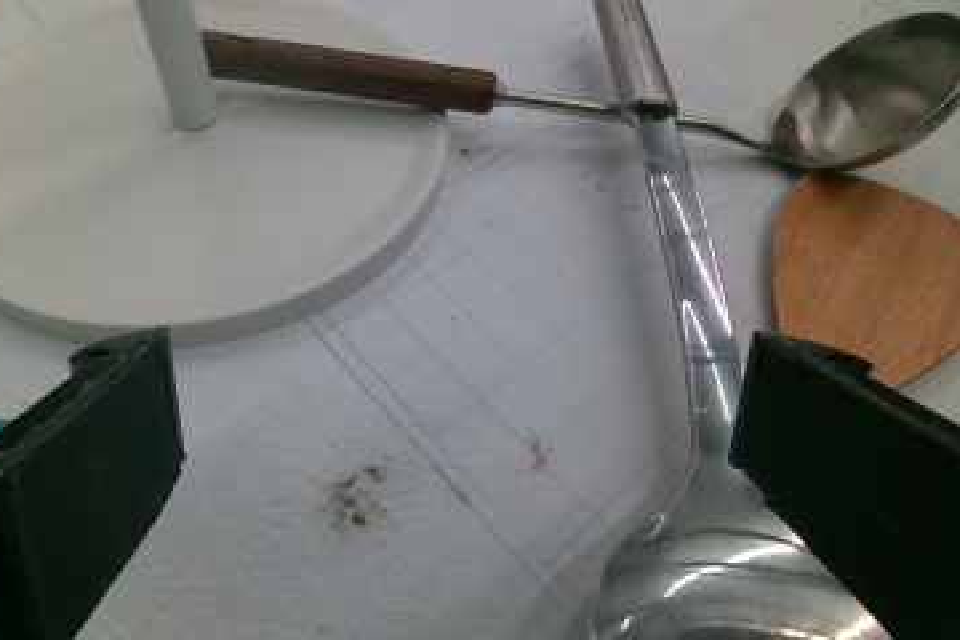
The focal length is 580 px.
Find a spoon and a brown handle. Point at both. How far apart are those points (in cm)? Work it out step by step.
Spoon: pixel (878, 94), depth ≈ 23.1 cm
Brown handle: pixel (257, 60), depth ≈ 23.2 cm
Gap in the image plane ≈ 25.0 cm
Depth gap = 23.2 − 23.1 = 0.1 cm
Straight-line distance = √(gap in the image plane² + depth gap²) = √(25.0² + 0.1²) = 25.0 cm
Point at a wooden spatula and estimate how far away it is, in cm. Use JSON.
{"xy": [865, 241], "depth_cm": 22.2}
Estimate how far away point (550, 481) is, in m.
0.17
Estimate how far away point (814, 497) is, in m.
0.08
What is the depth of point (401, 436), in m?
0.18
